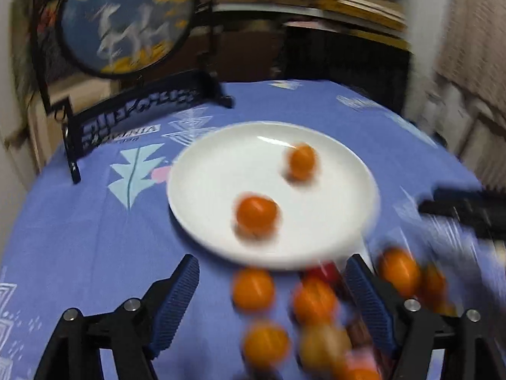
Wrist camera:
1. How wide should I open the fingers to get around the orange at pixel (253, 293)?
3.5 centimeters
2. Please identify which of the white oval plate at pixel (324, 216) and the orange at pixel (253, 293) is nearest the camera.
the orange
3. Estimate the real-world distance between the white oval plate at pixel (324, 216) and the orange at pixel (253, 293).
13.6 centimeters
